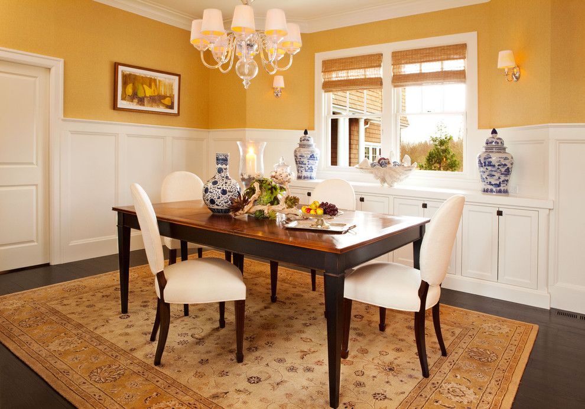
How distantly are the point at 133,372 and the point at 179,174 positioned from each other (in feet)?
6.12

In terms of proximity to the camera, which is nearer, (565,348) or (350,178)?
(565,348)

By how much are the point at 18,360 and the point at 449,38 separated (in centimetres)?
452

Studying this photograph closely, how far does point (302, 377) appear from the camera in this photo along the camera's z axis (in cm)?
218

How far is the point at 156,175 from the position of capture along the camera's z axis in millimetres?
5238

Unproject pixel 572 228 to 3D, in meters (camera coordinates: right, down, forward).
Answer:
(2.17, 0.19, 3.21)

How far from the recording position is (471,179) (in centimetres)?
418

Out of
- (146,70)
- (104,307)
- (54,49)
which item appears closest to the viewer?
(104,307)

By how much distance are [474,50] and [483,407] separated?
3448 mm

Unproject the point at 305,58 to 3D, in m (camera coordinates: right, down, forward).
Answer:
(0.16, -1.87, 5.29)

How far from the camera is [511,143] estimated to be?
3.75 meters

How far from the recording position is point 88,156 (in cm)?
452

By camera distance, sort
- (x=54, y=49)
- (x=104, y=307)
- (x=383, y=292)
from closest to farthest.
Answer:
(x=383, y=292), (x=104, y=307), (x=54, y=49)

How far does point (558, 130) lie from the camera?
3.26m

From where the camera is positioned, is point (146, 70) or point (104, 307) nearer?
point (104, 307)

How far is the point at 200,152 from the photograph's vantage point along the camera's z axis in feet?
18.9

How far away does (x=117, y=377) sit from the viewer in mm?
2143

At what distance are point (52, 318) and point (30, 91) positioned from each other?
2.44 m

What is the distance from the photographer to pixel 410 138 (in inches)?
184

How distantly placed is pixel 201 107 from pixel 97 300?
10.6 feet

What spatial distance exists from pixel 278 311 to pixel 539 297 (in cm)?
210

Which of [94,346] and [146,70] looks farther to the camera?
[146,70]

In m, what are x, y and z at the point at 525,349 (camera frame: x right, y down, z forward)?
(1.43, 0.88, 2.54)
